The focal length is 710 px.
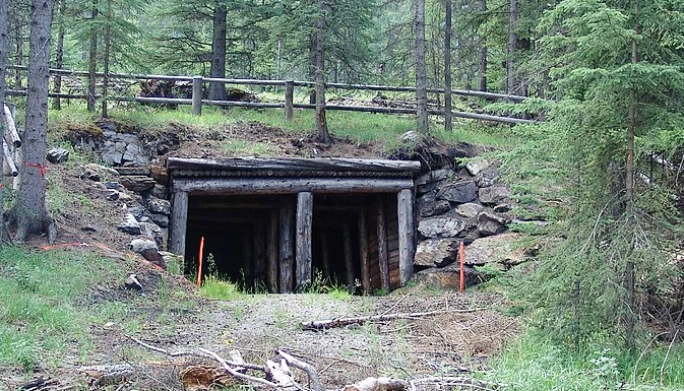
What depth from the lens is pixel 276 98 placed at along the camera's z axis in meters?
24.4

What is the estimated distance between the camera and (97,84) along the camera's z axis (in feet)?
53.6

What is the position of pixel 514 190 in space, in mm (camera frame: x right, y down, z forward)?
(1917, -55, 7906)

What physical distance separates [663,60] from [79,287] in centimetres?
727

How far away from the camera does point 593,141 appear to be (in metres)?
6.61

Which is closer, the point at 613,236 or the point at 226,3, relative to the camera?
the point at 613,236

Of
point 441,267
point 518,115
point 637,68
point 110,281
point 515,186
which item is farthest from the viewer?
point 518,115

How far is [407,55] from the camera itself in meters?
18.2

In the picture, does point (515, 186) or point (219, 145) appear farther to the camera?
point (219, 145)

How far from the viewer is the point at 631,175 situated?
637 cm

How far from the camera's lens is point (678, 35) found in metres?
6.30

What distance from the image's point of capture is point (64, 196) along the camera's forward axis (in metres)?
12.4

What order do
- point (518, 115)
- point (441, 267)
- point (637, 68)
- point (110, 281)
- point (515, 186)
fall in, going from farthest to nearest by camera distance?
point (518, 115), point (441, 267), point (110, 281), point (515, 186), point (637, 68)

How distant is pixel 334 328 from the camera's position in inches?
346

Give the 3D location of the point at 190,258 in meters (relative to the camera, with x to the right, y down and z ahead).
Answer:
(-3.94, 1.64, 18.31)

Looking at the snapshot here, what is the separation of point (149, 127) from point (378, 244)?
574 cm

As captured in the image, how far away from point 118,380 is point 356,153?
11.0 metres

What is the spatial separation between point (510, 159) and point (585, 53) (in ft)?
4.57

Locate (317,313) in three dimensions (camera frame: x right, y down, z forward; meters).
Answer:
(-0.34, 1.64, 9.82)

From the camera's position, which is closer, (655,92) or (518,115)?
(655,92)

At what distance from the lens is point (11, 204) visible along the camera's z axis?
11.1m

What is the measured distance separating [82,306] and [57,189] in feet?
15.1

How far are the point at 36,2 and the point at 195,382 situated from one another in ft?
26.2
